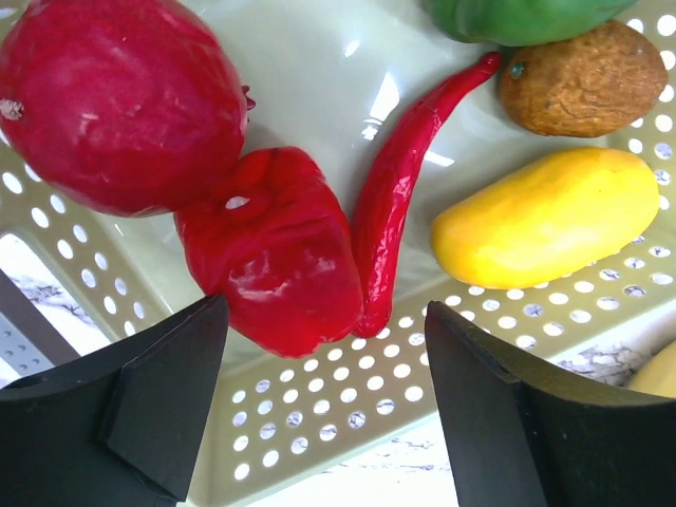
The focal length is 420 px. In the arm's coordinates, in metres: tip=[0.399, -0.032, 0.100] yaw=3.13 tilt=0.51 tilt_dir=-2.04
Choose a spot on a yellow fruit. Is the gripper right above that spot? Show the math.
Yellow fruit: at (562, 213)
Spot straight below the gripper: (319, 302)
Error right in the picture ≈ 0.120 m
Error up in the picture ≈ 0.018 m
Picture right, in the arm's axes = (cos(yaw), sin(yaw)) = (cos(3.13), sin(3.13)) = (-1.000, 0.012)
Picture up, in the arm's axes = (-sin(yaw), cos(yaw)) = (-0.012, -1.000)
Move = error right × picture right + error up × picture up = 0.120 × (-1.000, 0.012) + 0.018 × (-0.012, -1.000) = (-0.120, -0.017) m
New position = tip + move = (0.399, -0.032) + (-0.120, -0.017) = (0.279, -0.049) m
Length of the move = √((-0.120)² + (-0.017)²) = 0.121 m
Lined up (within 0.02 m)? 0.121 ≥ 0.02, so no
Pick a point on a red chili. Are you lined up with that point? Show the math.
Red chili: at (378, 219)
Spot straight below the gripper: (319, 302)
Error right in the picture ≈ 0.038 m
Error up in the picture ≈ 0.014 m
Picture right, in the arm's axes = (cos(yaw), sin(yaw)) = (cos(3.13), sin(3.13)) = (-1.000, 0.012)
Picture up, in the arm's axes = (-sin(yaw), cos(yaw)) = (-0.012, -1.000)
Move = error right × picture right + error up × picture up = 0.038 × (-1.000, 0.012) + 0.014 × (-0.012, -1.000) = (-0.038, -0.014) m
New position = tip + move = (0.399, -0.032) + (-0.038, -0.014) = (0.361, -0.046) m
Length of the move = √((-0.038)² + (-0.014)²) = 0.040 m
Lined up (within 0.02 m)? 0.040 ≥ 0.02, so no
